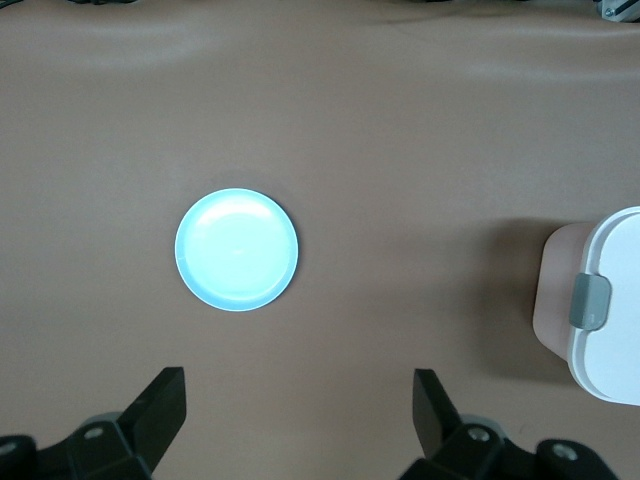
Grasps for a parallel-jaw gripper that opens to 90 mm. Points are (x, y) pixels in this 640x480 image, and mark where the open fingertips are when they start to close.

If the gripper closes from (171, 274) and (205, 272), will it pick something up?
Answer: Yes

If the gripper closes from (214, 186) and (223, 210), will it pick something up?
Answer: Yes

